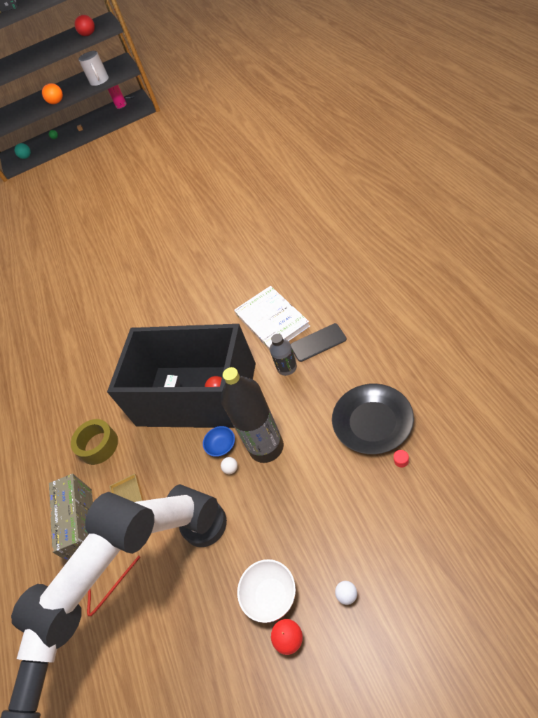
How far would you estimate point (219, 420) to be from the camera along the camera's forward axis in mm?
1343

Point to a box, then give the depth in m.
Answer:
(69, 514), 1.217 m

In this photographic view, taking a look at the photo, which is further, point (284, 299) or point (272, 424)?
point (284, 299)

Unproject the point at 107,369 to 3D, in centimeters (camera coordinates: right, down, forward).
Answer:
(-47.3, 3.0, 158.6)

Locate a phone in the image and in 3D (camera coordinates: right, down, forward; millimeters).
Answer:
[318,342], at (133, -44, 1457)

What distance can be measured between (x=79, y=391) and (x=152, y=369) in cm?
23.6

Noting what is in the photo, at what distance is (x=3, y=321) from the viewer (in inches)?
71.87

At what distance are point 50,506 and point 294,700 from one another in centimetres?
66.6

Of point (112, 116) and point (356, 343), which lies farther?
point (112, 116)

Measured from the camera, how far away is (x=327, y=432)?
1298 mm

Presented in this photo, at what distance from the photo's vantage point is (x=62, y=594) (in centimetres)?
92.4

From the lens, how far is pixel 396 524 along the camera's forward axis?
113.3cm

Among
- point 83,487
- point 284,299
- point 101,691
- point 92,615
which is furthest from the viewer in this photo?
point 284,299

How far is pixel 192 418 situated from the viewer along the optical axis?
1354mm

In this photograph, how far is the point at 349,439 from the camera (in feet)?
4.13

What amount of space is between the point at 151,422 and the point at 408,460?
650mm

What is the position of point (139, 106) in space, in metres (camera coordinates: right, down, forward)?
(-0.601, -1.170, 2.517)

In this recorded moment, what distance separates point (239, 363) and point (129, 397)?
0.907 feet

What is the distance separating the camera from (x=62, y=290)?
1.85 m
